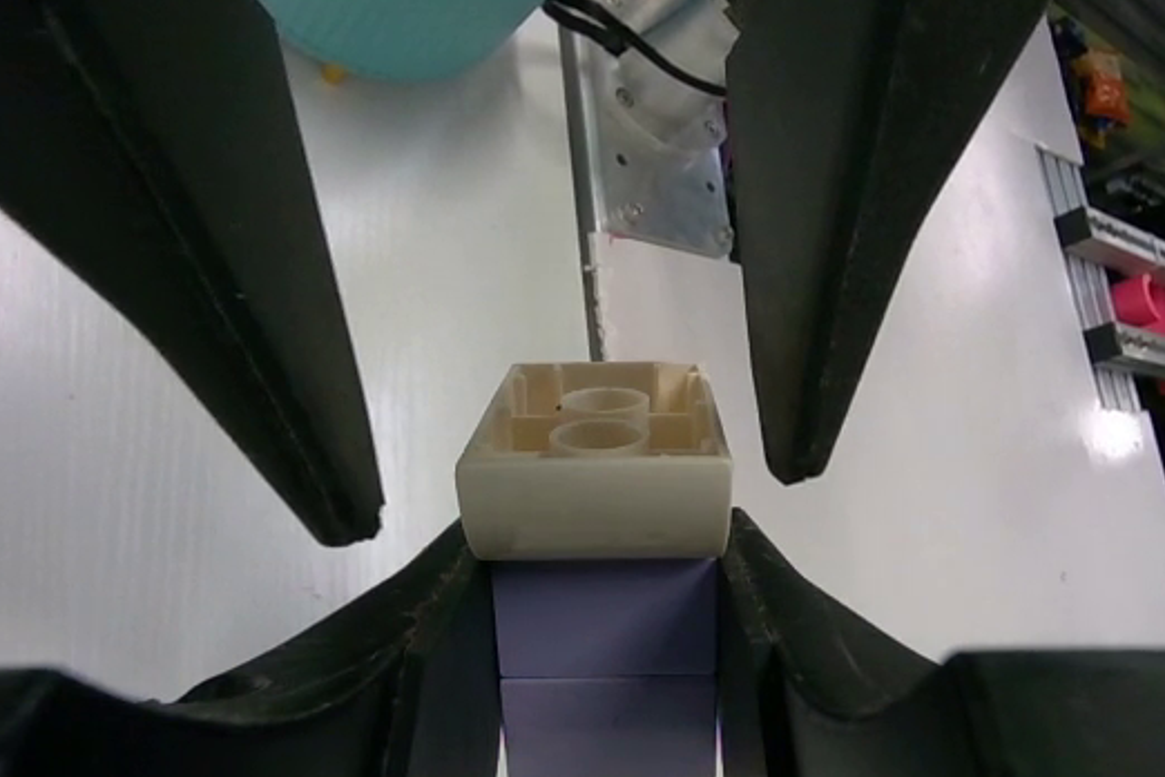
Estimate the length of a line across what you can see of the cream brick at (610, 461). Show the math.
Actual size: about 3.2 cm
Opposite edges: (458, 461), (730, 461)
Size in the image = 730 - 458 = 272 px
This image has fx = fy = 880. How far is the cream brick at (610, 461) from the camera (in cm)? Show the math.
Depth = focal length * actual size / size in the image = 880 * 3.2 / 272 = 10.4 cm
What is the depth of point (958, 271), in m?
0.629
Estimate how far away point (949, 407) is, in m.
0.571
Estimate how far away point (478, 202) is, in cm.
38.2
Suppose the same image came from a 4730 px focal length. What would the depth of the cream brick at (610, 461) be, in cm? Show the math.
Depth = focal length * actual size / size in the image = 4730 * 3.2 / 272 = 55.6 cm
